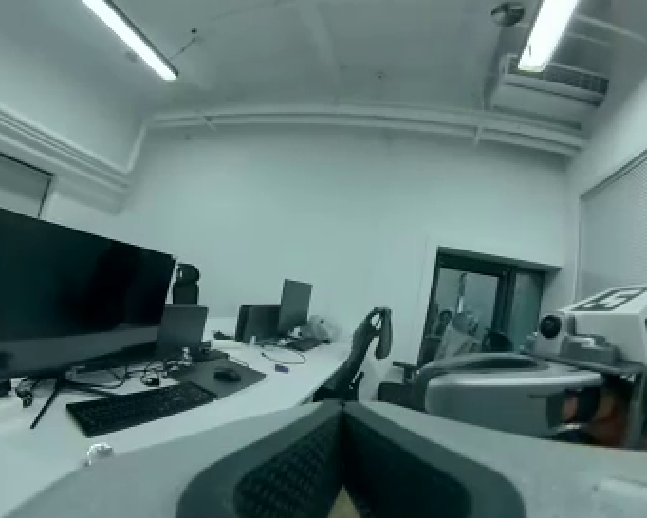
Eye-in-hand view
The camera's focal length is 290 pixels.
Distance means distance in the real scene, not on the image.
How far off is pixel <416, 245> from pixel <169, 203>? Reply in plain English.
Somewhere around 2.98 metres.
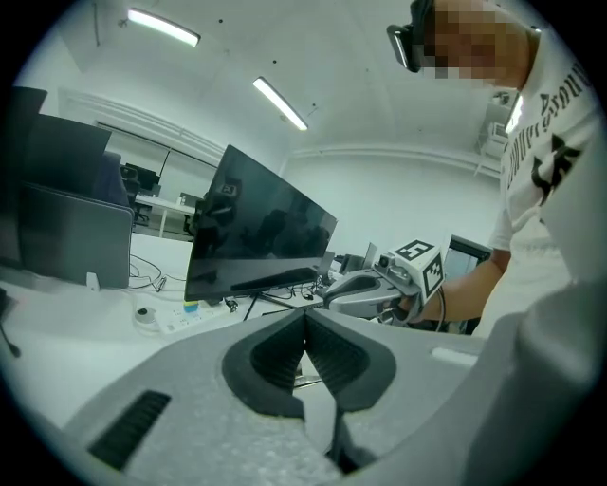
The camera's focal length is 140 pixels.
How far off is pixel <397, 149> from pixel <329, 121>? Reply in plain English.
Somewhere around 1.53 metres.
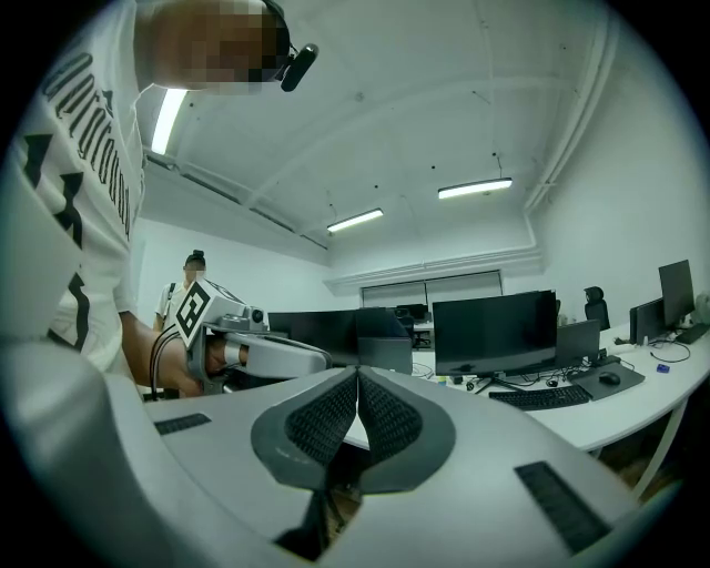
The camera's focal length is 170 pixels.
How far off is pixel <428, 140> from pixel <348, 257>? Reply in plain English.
Somewhere around 3.41 metres.
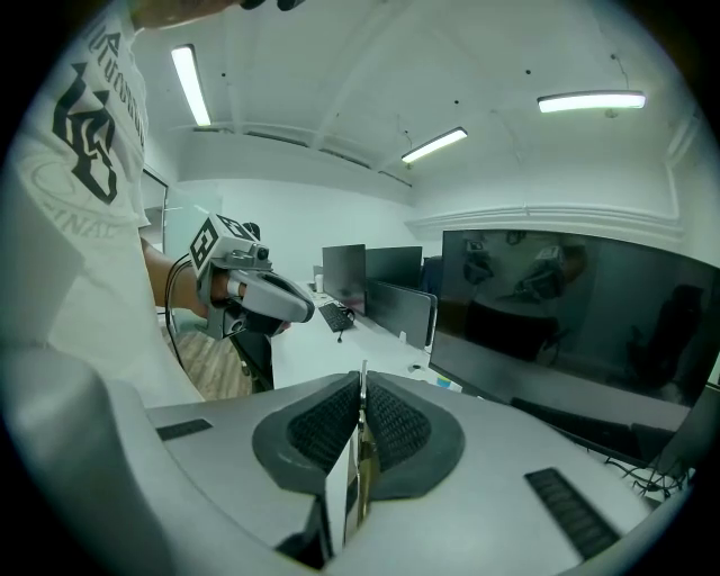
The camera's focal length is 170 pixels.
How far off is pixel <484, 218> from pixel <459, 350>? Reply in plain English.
Somewhere around 3.40 metres.
